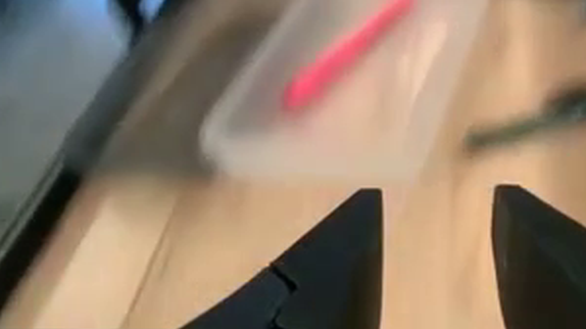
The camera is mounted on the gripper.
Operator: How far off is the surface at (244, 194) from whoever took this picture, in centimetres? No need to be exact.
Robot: around 38 cm
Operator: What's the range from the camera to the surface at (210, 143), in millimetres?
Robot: around 364 mm
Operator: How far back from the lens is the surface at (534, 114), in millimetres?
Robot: around 323 mm
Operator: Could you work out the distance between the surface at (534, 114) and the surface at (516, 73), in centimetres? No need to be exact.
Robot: around 4 cm
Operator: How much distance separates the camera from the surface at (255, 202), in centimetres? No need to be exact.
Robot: around 37 cm
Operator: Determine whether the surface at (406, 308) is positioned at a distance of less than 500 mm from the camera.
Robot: yep
